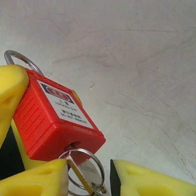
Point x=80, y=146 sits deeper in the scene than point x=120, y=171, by 3 cm.
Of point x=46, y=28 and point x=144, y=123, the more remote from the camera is point x=46, y=28.
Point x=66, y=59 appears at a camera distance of 35 cm.
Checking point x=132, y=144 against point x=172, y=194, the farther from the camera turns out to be point x=132, y=144.
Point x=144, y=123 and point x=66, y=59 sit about 16 cm from each other.
